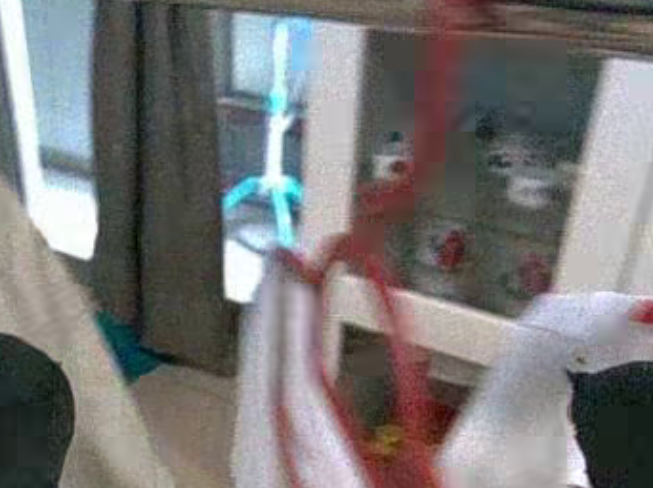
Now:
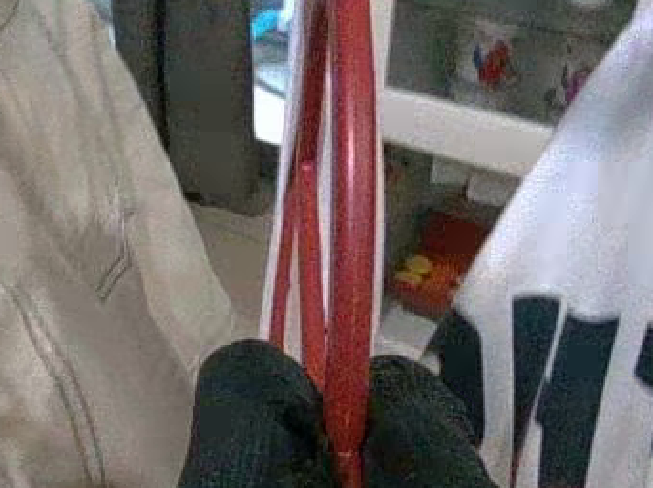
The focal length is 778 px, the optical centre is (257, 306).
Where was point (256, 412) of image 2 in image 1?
on the gripper
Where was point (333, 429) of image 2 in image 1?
on the gripper
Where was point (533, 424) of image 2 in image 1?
out of view
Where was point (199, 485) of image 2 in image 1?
on the gripper
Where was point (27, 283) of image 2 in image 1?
out of view
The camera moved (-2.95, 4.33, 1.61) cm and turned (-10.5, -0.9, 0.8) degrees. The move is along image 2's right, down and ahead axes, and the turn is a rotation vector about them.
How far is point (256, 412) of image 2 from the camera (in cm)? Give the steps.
In image 1: it moves with the camera, so can't triangulate
Depth ≈ 7.7 cm
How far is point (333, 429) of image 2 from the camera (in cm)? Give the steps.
In image 1: it moves with the camera, so can't triangulate
Depth ≈ 7.8 cm
